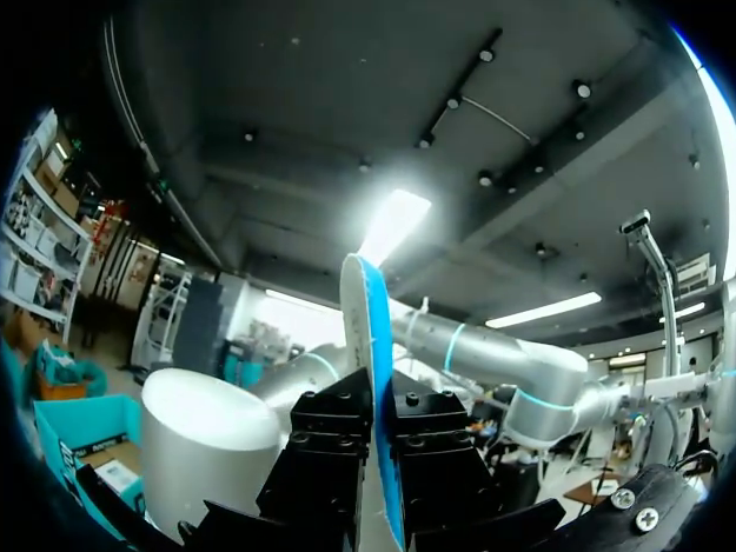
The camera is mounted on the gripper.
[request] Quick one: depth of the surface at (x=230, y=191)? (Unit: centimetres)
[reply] 267
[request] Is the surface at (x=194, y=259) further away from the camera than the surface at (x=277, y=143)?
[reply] Yep.
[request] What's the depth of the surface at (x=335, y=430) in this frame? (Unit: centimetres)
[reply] 7
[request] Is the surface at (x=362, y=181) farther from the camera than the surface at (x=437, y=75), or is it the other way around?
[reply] surface at (x=362, y=181)
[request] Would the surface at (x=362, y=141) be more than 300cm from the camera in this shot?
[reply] Nope.
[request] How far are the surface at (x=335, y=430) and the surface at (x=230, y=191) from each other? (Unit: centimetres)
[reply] 331
